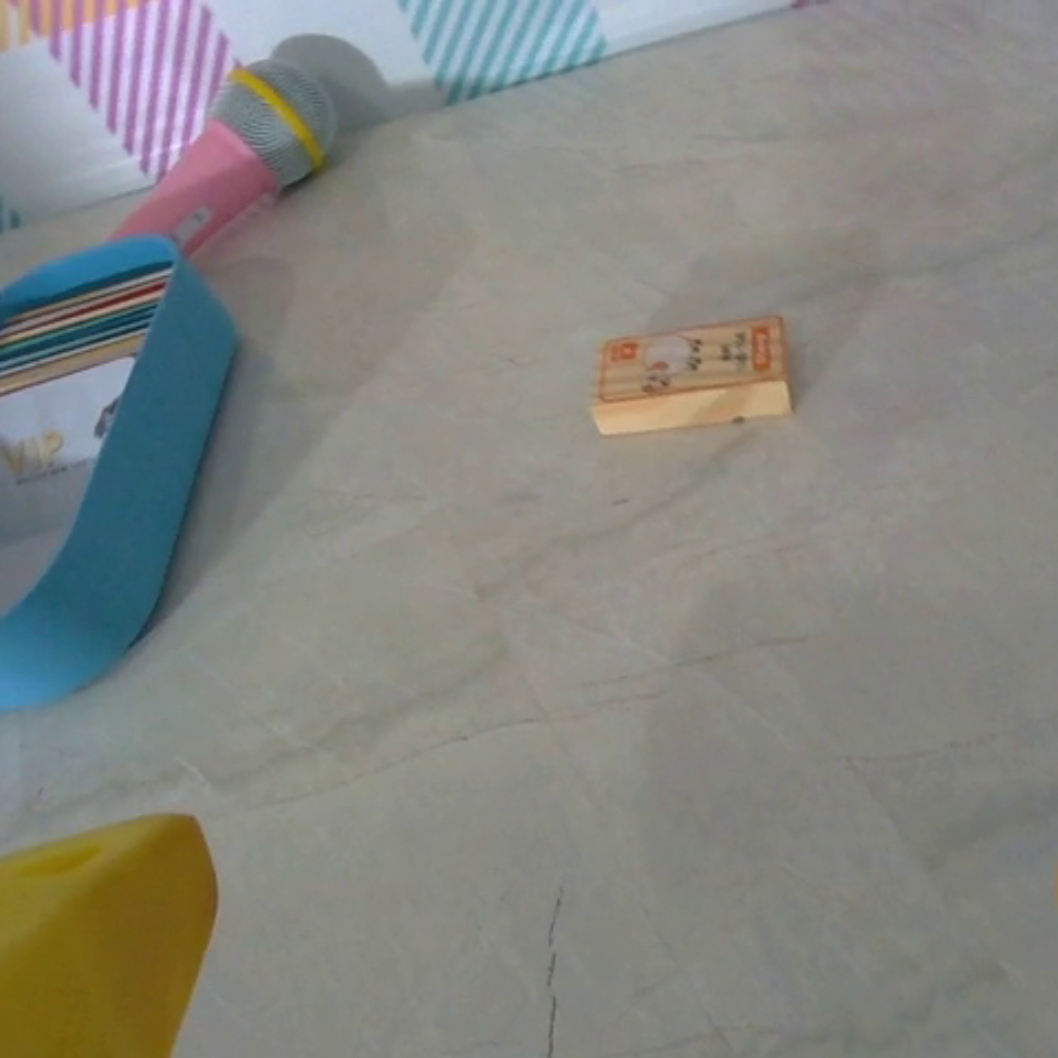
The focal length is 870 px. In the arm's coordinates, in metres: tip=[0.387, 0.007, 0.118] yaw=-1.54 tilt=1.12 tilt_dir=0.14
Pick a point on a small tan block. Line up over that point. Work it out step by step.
Small tan block: pixel (721, 373)
Where the gripper would land: (748, 1012)
Offset right in the image ≈ 0.009 m, after correcting for the viewing angle (in raw pixels, the point is left of the landing spot)
Offset up in the image ≈ 0.165 m
Image right, in the arm's axes = (cos(yaw), sin(yaw)) = (cos(-1.54), sin(-1.54)) = (0.031, -1.000)
Image up, in the arm's axes = (-sin(yaw), cos(yaw)) = (1.000, 0.031)
Move = offset right · image right + offset up · image up = 0.009 · (0.031, -1.000) + 0.165 · (1.000, 0.031) = (0.165, -0.004) m
Goal = tip + move = (0.387, 0.007) + (0.165, -0.004) = (0.552, 0.003) m
Distance to move = √(0.165² + (-0.004)²) = 0.165 m
Lined up before the move (within 0.02 m)? 0.165 ≥ 0.02, so no
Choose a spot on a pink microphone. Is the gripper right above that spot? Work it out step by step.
Pink microphone: pixel (270, 131)
Where the gripper would land: (748, 1012)
Offset right in the image ≈ -0.182 m
Offset up in the image ≈ 0.356 m
Image right, in the arm's axes = (cos(yaw), sin(yaw)) = (cos(-1.54), sin(-1.54)) = (0.031, -1.000)
Image up, in the arm's axes = (-sin(yaw), cos(yaw)) = (1.000, 0.031)
Move = offset right · image right + offset up · image up = -0.182 · (0.031, -1.000) + 0.356 · (1.000, 0.031) = (0.350, 0.193) m
Goal = tip + move = (0.387, 0.007) + (0.350, 0.193) = (0.737, 0.200) m
Distance to move = √(0.350² + 0.193²) = 0.400 m
Lined up (within 0.02 m)? 0.400 ≥ 0.02, so no
